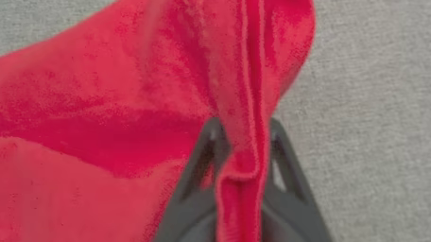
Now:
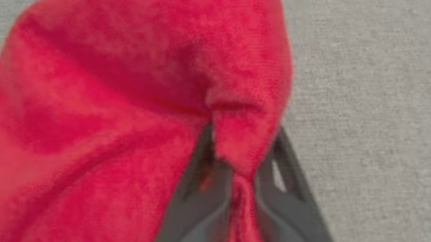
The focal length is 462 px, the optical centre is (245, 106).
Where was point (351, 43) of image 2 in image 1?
out of view
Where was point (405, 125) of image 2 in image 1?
out of view
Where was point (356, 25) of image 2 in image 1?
out of view
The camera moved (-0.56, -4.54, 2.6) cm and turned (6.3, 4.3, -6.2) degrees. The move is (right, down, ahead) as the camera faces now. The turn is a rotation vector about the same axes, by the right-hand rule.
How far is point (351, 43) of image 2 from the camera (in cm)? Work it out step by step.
Match in image 1: out of view, so can't triangulate
Estimated depth ≈ 24.9 cm
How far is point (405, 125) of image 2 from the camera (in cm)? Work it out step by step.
Match in image 1: out of view, so can't triangulate
Estimated depth ≈ 22.2 cm
